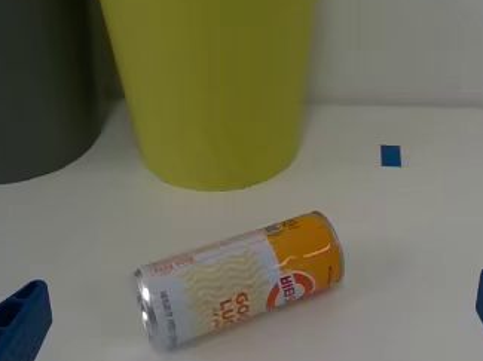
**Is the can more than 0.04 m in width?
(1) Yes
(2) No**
(1) Yes

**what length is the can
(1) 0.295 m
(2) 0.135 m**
(2) 0.135 m

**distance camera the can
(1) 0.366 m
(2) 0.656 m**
(1) 0.366 m

